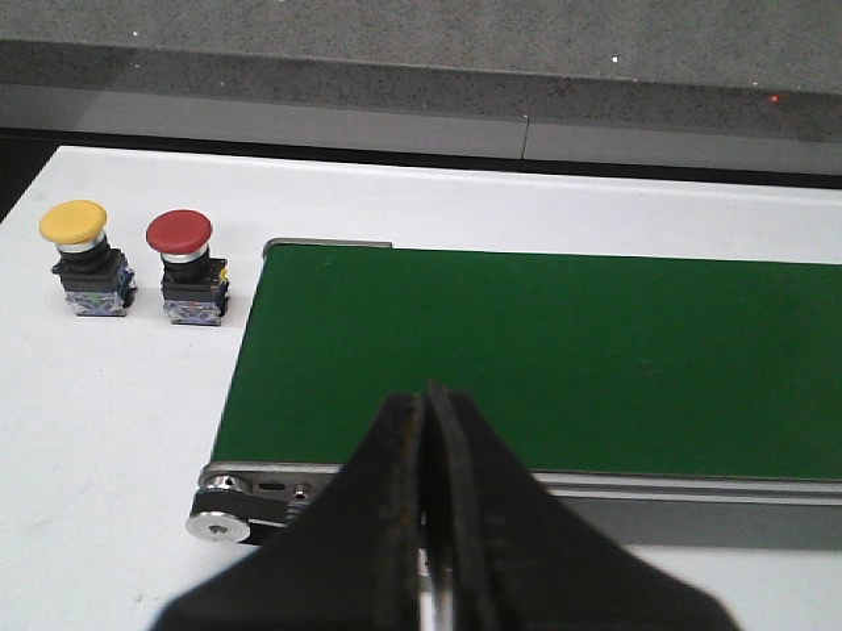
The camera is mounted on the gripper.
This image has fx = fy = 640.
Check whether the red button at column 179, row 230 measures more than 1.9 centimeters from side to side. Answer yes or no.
yes
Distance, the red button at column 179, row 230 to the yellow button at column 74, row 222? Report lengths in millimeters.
64 millimeters
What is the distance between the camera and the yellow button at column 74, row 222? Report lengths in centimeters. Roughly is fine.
40 centimeters
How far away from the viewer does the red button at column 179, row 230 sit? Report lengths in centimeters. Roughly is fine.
40 centimeters
